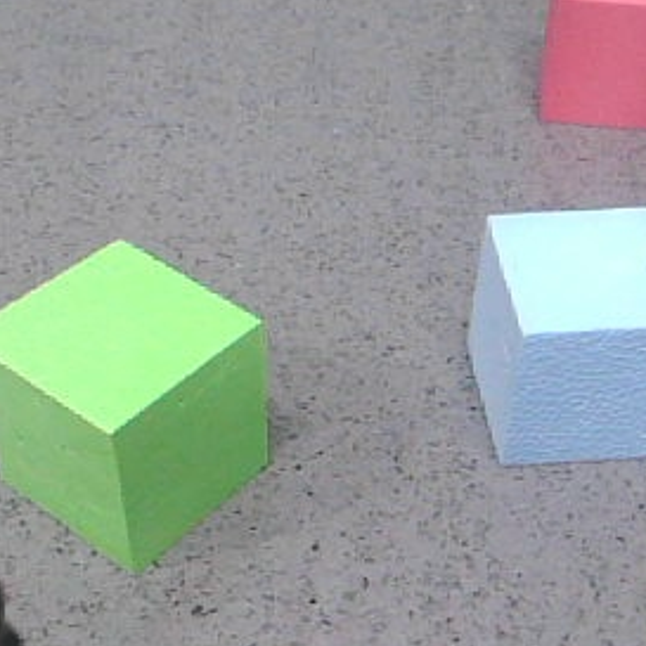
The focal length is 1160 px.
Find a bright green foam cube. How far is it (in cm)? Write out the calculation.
Position in the image: (121, 375)
Endpoints: (38, 290), (219, 503)
Size in the image = sqrt((219 - 38)^2 + (503 - 290)^2) = 280 px
True size ≈ 8.3 cm
Depth = focal length * true size / size in the image = 1160 * 8.3 / 280 = 34.4 cm
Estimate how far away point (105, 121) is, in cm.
51.7
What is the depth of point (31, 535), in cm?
35.3
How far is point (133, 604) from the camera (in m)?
0.338
